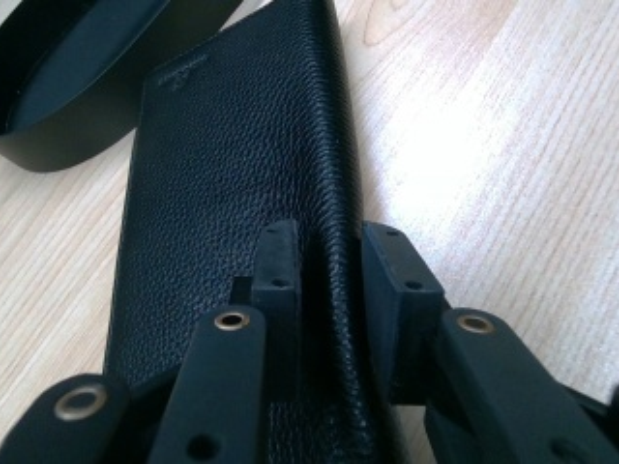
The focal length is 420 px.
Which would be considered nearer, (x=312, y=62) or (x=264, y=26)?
(x=312, y=62)

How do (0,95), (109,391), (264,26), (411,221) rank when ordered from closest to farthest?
(109,391)
(411,221)
(264,26)
(0,95)

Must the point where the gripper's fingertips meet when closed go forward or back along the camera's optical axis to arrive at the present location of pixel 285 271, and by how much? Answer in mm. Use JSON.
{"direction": "back", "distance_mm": 33}

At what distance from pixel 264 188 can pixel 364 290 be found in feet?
0.17

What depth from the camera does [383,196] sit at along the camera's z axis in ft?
0.46

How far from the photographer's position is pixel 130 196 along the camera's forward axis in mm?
166

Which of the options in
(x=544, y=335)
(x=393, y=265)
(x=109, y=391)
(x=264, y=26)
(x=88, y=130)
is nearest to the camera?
(x=109, y=391)

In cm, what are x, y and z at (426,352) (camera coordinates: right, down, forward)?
(2.1, 2.2, 7.7)

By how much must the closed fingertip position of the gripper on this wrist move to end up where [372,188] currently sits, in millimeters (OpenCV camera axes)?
(17, -22, 30)

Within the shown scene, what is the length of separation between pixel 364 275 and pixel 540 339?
0.162 ft

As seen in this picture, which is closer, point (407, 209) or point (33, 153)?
point (407, 209)

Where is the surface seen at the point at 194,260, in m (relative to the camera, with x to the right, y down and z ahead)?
(-0.036, 0.009, 0.128)

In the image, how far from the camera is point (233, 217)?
13.0cm

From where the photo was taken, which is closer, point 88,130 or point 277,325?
point 277,325

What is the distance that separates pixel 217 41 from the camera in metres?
0.19

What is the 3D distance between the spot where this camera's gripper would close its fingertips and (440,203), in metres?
0.04

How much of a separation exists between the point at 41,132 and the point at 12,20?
0.13 m

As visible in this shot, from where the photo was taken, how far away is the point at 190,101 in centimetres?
17.6

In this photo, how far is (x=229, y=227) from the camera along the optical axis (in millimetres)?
128

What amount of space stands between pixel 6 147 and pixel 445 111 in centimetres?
21.4

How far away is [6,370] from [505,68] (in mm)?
227

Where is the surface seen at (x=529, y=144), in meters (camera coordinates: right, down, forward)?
(0.067, -0.027, 0.131)

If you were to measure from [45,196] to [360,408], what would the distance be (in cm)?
20.8

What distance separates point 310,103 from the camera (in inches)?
5.52

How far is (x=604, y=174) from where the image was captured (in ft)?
0.39

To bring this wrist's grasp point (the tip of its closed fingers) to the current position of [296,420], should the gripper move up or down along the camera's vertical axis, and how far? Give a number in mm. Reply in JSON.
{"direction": "down", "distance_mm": 31}

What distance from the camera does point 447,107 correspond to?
0.15 m
